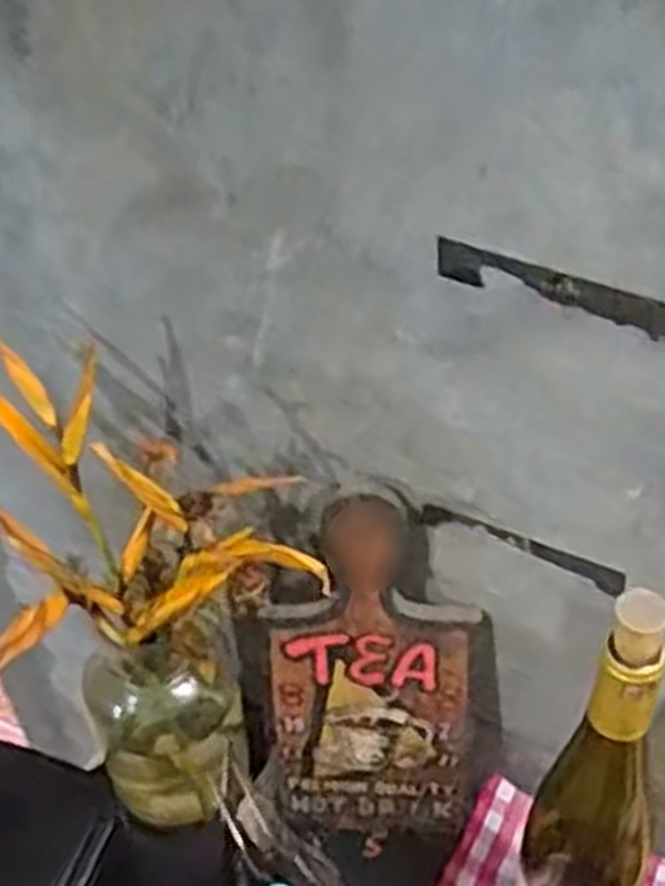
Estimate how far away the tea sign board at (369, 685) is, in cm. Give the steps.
Opposite edges: (374, 494), (374, 838)
Real span ≈ 22.7 cm
Apparent span = 838 − 494 = 344 px
Focal length ≈ 1100 px
Depth = focal length × real span / apparent span = 1100 × 22.7 / 344 = 72.6 cm
